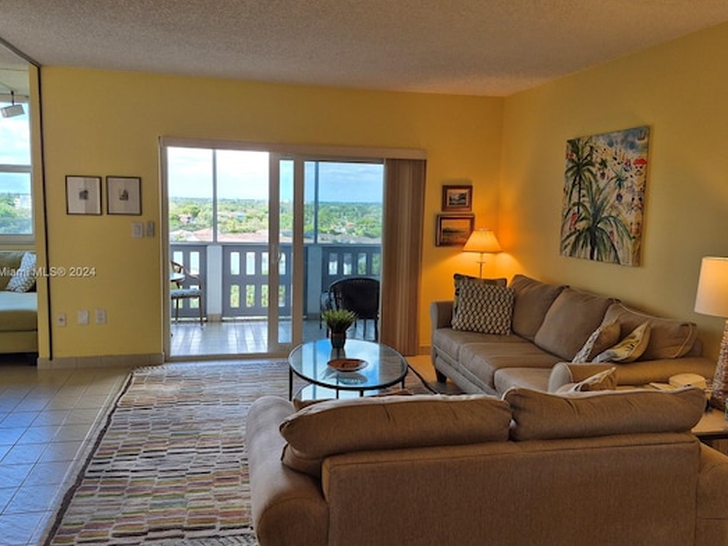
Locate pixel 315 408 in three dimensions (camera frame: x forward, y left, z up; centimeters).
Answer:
(169, 14, -40)

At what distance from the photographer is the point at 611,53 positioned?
3.80 meters

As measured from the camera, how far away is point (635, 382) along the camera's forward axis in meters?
2.90

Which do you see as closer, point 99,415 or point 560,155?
point 99,415

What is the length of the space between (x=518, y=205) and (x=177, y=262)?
154 inches

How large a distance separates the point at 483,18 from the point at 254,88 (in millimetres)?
2469

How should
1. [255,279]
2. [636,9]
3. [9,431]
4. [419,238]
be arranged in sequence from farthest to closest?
[255,279] > [419,238] > [9,431] > [636,9]

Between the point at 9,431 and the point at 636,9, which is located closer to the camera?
the point at 636,9

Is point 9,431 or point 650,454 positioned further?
point 9,431

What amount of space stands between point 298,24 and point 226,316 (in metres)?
4.31

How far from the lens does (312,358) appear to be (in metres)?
3.69

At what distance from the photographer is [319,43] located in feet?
12.0

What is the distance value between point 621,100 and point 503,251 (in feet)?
6.49

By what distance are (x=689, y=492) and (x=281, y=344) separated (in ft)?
13.2

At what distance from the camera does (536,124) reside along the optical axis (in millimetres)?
4924

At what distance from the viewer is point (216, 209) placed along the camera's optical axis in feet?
21.8

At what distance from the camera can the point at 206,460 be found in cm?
320

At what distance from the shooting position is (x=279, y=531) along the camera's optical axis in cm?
153

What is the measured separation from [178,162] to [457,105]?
9.03ft

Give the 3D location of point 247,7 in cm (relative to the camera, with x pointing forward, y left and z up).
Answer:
(301, 61, 139)

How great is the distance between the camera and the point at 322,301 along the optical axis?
5.54 meters

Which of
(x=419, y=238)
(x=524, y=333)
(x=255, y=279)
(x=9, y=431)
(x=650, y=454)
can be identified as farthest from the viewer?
(x=255, y=279)

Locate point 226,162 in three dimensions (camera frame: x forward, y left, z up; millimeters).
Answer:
(5943, 1429, 1146)
